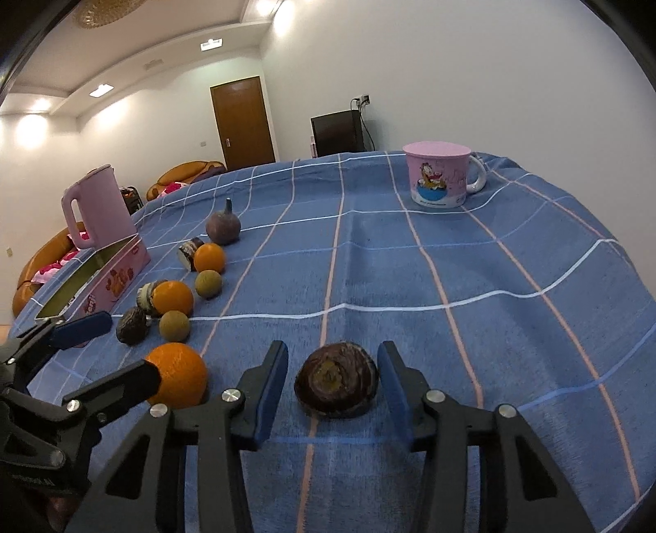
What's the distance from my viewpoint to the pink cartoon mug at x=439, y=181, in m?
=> 0.297 m
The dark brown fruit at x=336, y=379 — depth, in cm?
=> 11.0 cm
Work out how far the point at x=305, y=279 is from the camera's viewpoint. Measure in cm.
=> 21.6 cm
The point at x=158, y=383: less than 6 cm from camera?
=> No
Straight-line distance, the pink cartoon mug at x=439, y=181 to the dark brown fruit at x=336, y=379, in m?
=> 0.296 m
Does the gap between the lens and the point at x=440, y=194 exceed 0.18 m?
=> Yes
